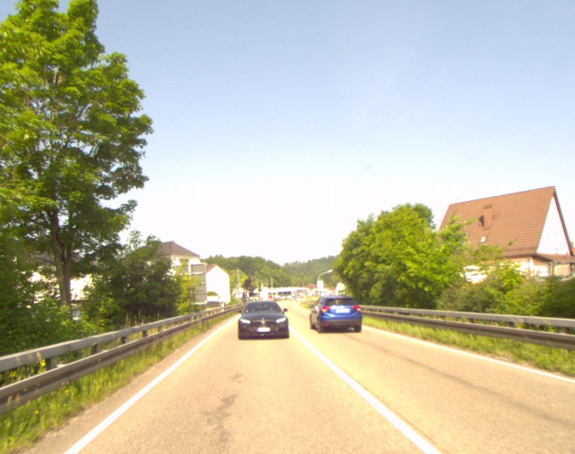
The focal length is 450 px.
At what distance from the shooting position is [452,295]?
1888cm

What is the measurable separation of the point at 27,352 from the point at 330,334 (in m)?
10.7

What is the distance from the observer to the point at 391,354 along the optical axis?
12.1 meters

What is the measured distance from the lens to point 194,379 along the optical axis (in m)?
9.00

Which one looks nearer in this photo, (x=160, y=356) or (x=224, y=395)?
(x=224, y=395)

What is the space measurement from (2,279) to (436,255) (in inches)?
668

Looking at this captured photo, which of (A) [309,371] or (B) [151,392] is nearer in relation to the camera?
(B) [151,392]

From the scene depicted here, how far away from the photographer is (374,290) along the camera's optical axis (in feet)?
92.0

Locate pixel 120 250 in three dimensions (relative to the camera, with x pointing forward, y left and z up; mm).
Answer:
(16019, 6076, -864)

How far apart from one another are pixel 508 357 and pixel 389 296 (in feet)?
55.5

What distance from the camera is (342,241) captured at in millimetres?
36117

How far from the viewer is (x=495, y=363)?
10326 mm

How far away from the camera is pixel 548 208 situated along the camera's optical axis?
43029 millimetres

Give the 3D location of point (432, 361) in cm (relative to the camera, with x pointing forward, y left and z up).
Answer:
(1079, -341, -322)

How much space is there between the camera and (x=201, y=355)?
12845 millimetres

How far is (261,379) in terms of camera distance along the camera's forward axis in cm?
878

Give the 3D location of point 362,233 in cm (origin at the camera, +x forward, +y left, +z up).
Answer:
(3162, -495, -59)

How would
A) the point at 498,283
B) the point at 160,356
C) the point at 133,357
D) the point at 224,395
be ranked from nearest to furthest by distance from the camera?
the point at 224,395
the point at 133,357
the point at 160,356
the point at 498,283

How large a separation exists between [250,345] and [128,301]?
6919mm

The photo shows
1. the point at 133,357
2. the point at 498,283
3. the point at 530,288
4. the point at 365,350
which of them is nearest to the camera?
the point at 133,357

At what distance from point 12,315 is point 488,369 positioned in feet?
31.5

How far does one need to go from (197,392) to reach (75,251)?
825 cm

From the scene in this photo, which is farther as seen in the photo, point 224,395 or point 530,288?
point 530,288
